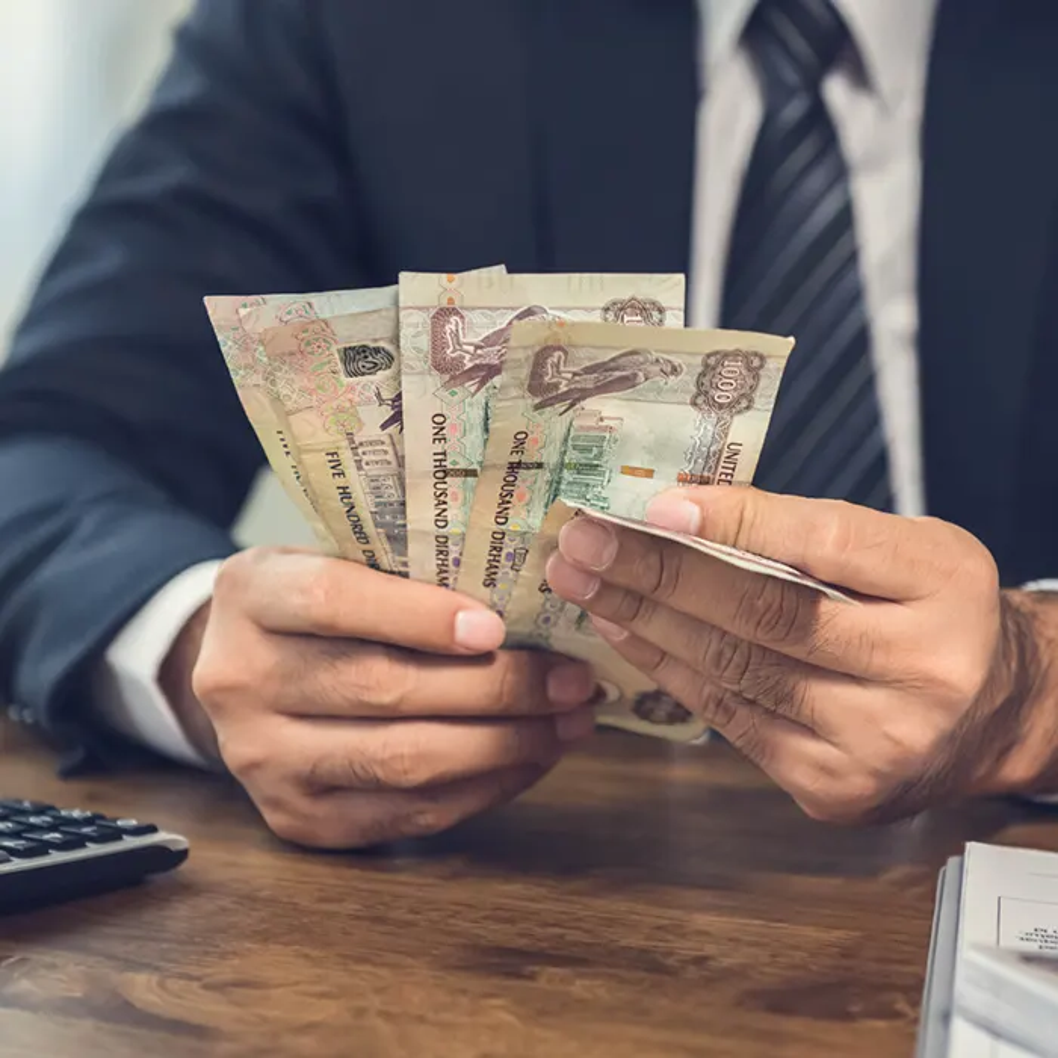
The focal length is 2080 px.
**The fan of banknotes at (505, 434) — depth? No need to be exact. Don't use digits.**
Fifty-one centimetres

